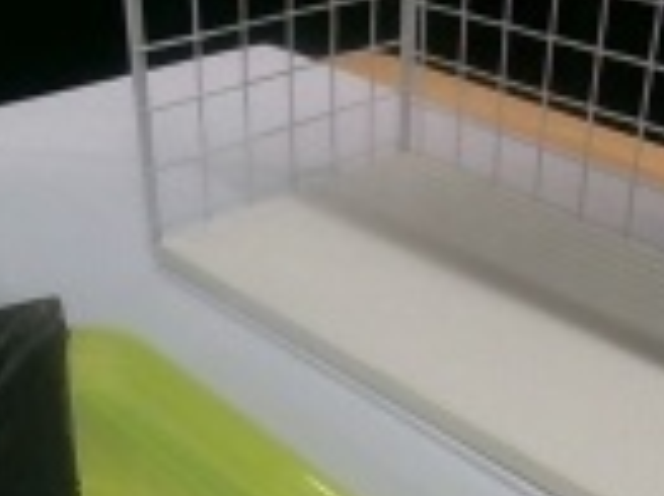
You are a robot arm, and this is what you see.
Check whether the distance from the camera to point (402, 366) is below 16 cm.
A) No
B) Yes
A

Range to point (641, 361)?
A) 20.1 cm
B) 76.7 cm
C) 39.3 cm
C

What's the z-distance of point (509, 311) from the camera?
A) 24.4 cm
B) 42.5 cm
B

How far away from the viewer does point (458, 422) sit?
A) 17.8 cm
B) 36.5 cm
B

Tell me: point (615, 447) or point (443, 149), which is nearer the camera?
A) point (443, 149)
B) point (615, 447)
B

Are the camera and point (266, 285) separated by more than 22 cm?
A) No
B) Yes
B

